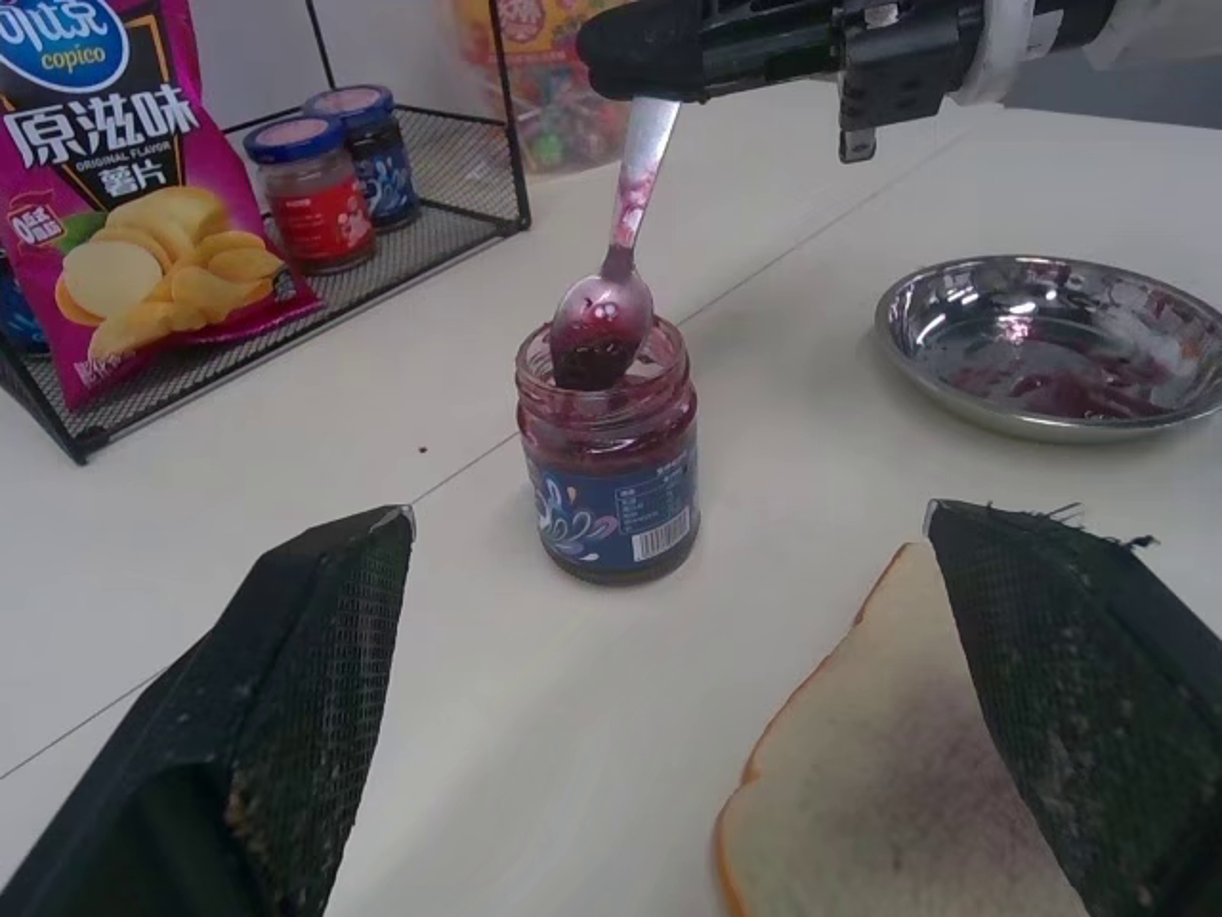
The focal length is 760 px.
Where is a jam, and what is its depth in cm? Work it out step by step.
Position in the image: (608, 449)
Opposite edges: (525, 457), (695, 448)
Size in the image = sqrt((695 - 525)^2 + (457 - 448)^2) = 170 px
True size: about 5.3 cm
Distance = focal length * true size / size in the image = 760 * 5.3 / 170 = 23.7 cm
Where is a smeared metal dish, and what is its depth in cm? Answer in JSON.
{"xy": [1041, 348], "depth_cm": 33.2}
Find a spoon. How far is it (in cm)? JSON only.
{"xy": [604, 314], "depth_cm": 21.5}
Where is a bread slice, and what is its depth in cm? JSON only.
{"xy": [875, 807], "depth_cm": 18.2}
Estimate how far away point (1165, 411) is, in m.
0.289
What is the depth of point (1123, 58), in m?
0.217
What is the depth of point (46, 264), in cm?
33.4
